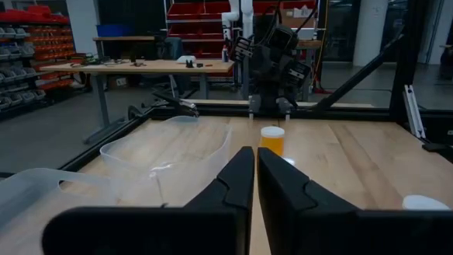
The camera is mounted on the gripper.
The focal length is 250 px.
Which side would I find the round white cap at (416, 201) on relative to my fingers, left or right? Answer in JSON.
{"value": "right"}

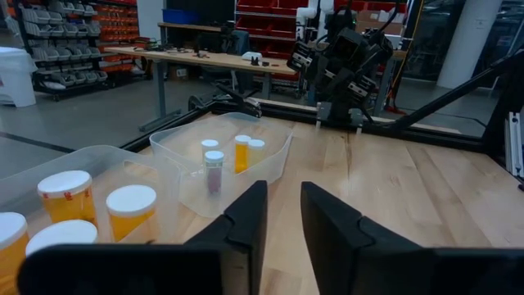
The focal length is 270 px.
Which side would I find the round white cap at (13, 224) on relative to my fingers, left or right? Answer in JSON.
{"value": "left"}

